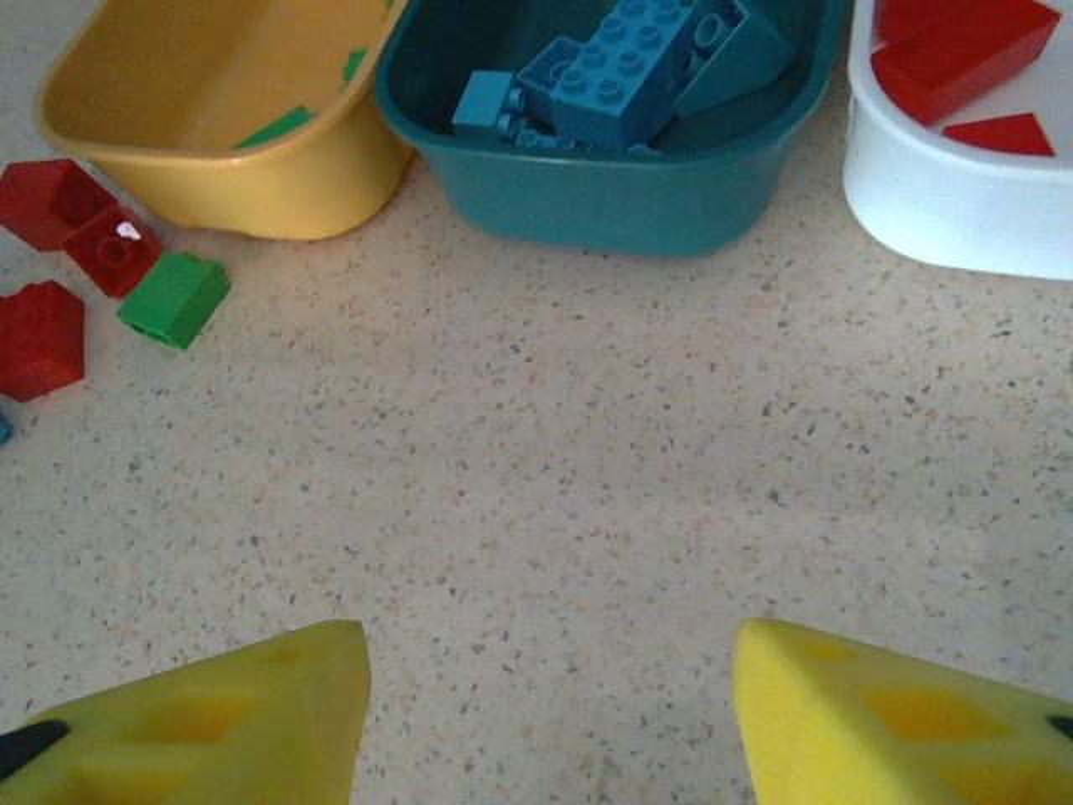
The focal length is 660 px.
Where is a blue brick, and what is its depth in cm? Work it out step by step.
Position in the image: (490, 109)
Endpoints: (458, 105), (523, 105)
Size in the image = 523 − 458 = 65 px
True size ≈ 2.8 cm
Distance = focal length × true size ÷ size in the image = 660 × 2.8 ÷ 65 = 28.4 cm
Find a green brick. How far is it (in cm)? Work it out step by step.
Position in the image: (185, 285)
Endpoints: (148, 335), (202, 260)
Size in the image = √((202 − 148)² + (335 − 260)²) = 92 px
True size ≈ 4.1 cm
Distance = focal length × true size ÷ size in the image = 660 × 4.1 ÷ 92 = 29.4 cm
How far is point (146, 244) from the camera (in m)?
0.310
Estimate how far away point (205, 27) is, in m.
0.356
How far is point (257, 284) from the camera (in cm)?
30.4
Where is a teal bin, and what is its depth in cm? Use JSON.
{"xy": [683, 200], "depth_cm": 22.5}
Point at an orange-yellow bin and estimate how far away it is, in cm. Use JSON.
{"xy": [155, 93], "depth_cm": 33.3}
